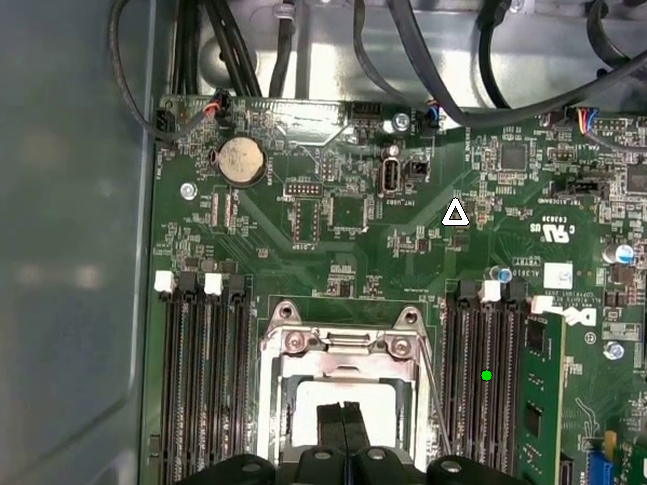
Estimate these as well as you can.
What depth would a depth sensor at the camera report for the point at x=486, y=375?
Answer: Approximately 18.8 centimetres.
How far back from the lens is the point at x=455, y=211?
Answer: Approximately 19.5 centimetres.
